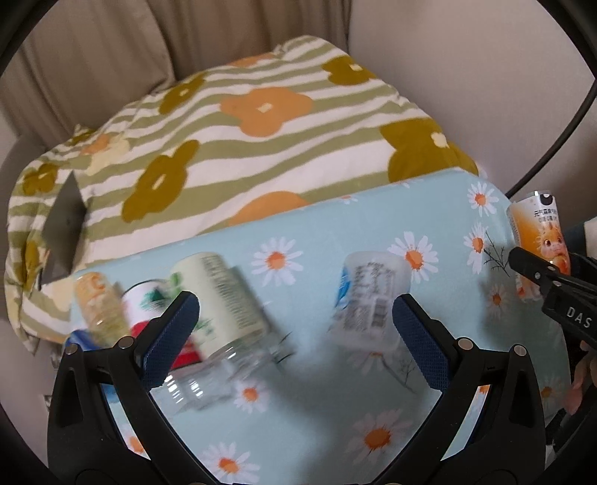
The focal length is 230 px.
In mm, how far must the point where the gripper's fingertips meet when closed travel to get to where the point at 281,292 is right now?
96

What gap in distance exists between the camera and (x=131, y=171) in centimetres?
62.8

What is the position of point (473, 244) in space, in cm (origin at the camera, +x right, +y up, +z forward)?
(21.7, -2.0, 22.2)

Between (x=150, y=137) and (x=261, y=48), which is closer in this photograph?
(x=150, y=137)

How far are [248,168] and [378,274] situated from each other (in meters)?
0.448

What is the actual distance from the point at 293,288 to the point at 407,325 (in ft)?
0.465

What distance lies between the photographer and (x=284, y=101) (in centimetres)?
67.4

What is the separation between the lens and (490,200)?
239 millimetres

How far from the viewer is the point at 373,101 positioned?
597 mm

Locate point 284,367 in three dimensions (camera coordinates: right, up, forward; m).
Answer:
(-0.012, -0.129, 0.187)

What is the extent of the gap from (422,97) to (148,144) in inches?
41.98

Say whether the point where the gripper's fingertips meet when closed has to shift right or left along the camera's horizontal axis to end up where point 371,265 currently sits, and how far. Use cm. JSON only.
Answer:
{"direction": "right", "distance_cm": 5.7}

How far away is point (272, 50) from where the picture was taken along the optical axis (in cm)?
103.9

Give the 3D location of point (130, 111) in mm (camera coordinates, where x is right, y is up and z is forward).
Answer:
(-854, 600, 831)

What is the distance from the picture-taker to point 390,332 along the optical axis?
143 mm

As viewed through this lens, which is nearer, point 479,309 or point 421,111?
point 479,309

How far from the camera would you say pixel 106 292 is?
0.635 ft

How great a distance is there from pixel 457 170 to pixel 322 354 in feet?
1.043

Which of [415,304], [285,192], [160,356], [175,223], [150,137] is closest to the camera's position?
[160,356]

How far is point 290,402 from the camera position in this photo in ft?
0.555

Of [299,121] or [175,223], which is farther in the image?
[299,121]

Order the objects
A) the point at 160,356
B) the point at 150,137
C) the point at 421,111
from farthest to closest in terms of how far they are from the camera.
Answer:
the point at 150,137
the point at 421,111
the point at 160,356

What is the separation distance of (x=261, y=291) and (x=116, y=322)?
0.584ft

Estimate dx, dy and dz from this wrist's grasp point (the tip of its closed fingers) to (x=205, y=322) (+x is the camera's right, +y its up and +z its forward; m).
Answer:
(-0.069, -0.036, 0.023)

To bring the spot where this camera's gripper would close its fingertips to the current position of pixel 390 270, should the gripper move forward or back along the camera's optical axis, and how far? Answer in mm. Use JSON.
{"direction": "forward", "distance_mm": 33}

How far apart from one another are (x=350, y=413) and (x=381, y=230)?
0.641 feet

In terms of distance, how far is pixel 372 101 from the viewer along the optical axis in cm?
59.8
